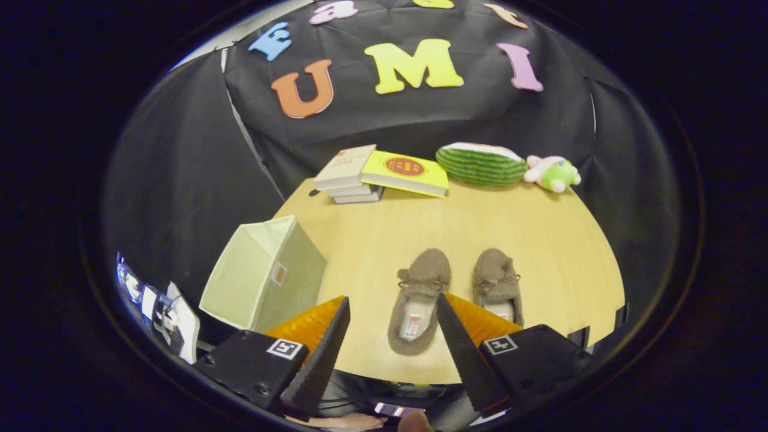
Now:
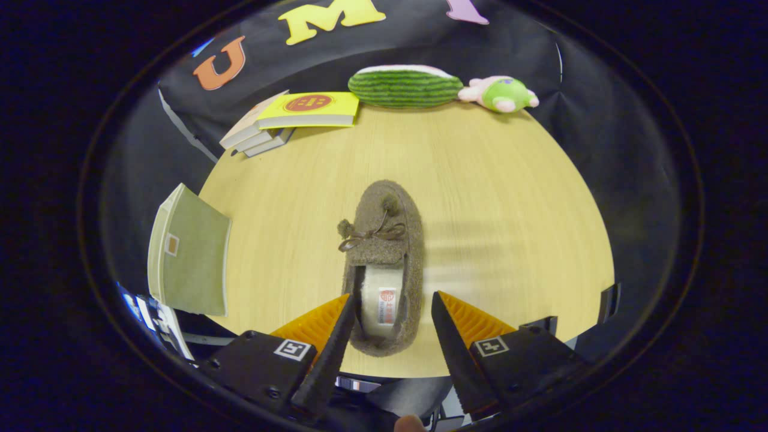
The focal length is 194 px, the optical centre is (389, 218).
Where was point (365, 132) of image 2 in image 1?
[454, 205]
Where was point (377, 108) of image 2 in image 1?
[460, 182]
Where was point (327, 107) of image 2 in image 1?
[424, 175]
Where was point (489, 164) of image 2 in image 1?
[549, 237]
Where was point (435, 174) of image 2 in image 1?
[518, 245]
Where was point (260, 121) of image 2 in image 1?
[362, 174]
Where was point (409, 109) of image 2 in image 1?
[488, 187]
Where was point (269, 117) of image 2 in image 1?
[372, 172]
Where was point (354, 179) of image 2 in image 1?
[461, 245]
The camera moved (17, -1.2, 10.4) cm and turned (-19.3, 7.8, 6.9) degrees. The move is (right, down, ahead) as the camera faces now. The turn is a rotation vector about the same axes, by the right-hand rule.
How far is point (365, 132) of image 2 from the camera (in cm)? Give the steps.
In image 1: (454, 205)
Lens distortion: too large to triangulate
Depth ≈ 40.5 cm
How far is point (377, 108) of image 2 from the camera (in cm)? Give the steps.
In image 1: (460, 182)
Lens distortion: too large to triangulate
Depth ≈ 46.0 cm
